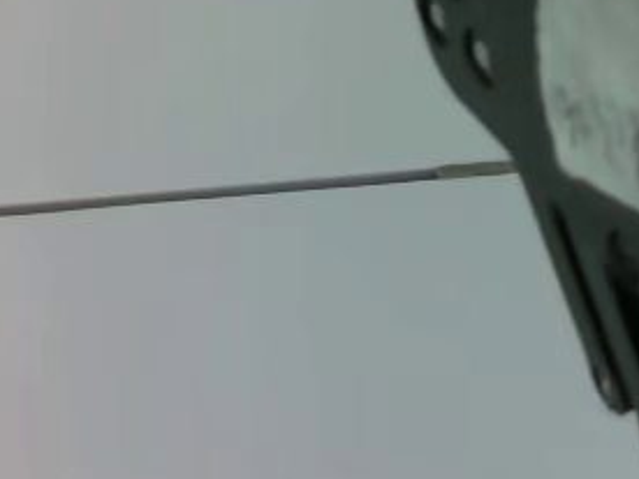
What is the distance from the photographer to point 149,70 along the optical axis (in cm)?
46.3

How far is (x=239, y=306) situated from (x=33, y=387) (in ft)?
0.223

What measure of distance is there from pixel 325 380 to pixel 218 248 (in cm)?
5.4

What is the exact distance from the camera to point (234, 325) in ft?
1.489

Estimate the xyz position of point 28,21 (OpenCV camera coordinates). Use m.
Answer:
(-0.094, -0.071, 0.467)

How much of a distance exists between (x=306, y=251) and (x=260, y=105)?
0.050m

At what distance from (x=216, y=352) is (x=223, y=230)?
0.039 metres

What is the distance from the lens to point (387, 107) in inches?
17.96

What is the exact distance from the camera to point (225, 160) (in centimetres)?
45.9

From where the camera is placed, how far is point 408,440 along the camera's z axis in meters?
0.445

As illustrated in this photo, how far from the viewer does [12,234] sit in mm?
462

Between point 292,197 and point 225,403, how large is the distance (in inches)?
2.66

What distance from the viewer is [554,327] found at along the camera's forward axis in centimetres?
44.4

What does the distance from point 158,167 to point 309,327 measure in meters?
0.071

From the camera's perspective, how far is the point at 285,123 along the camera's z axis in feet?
1.504

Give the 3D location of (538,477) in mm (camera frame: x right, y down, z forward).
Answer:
(67, 73, 439)

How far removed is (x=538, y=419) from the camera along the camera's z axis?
17.35 inches

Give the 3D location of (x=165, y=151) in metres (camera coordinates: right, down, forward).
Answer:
(-0.050, -0.029, 0.461)
